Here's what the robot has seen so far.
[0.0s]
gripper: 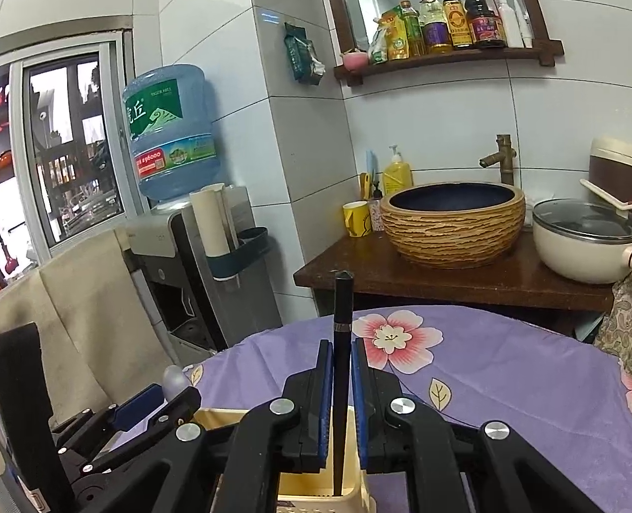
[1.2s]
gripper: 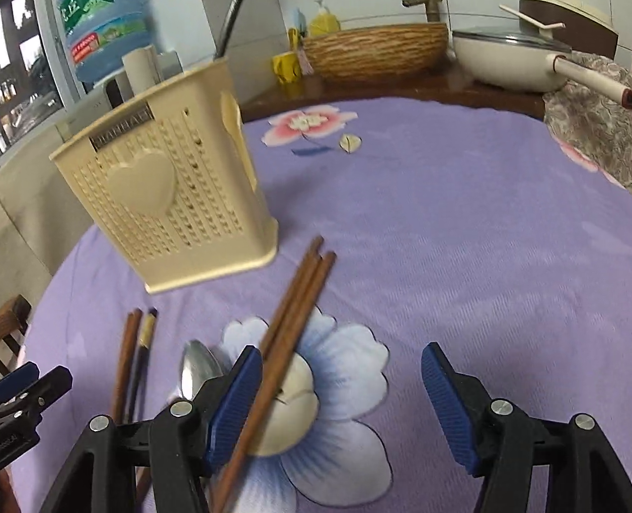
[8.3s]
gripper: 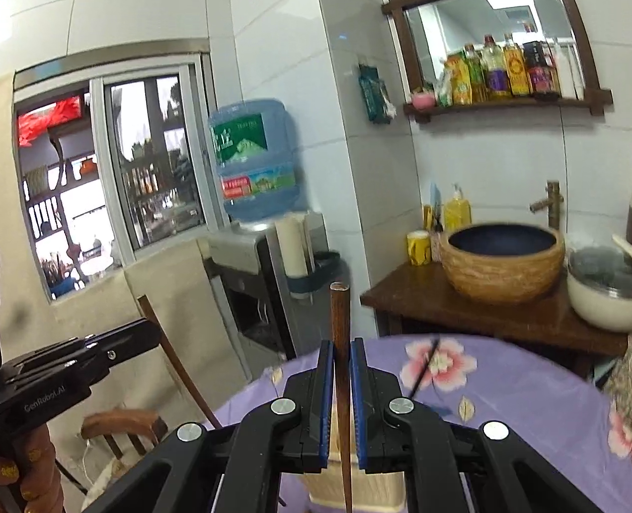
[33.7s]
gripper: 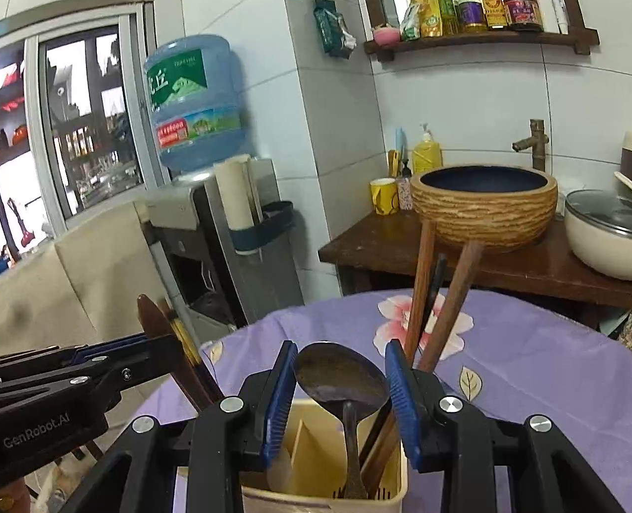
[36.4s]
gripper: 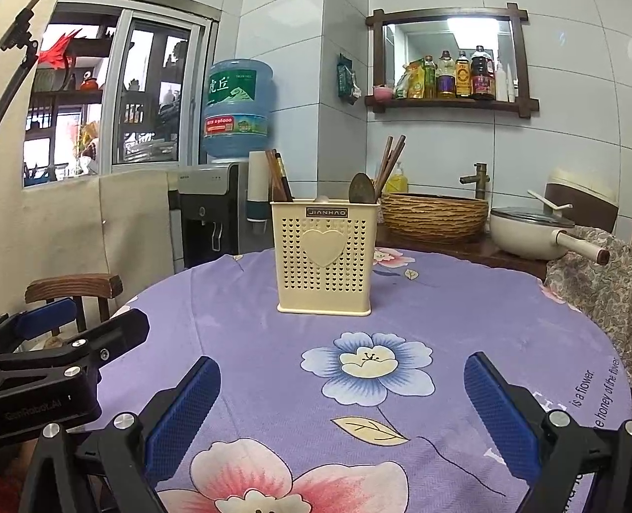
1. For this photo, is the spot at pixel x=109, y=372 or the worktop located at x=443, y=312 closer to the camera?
spot at pixel x=109, y=372
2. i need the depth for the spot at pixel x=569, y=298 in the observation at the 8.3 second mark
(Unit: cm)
55.5
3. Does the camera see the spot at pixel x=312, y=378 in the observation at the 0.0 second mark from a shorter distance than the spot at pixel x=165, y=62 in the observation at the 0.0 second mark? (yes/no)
Yes
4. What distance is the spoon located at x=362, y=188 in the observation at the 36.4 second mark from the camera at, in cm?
40.0
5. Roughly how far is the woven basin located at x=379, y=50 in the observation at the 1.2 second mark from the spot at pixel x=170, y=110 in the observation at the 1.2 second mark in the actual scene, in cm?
57.1
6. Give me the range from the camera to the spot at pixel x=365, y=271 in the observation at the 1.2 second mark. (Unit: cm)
20.6
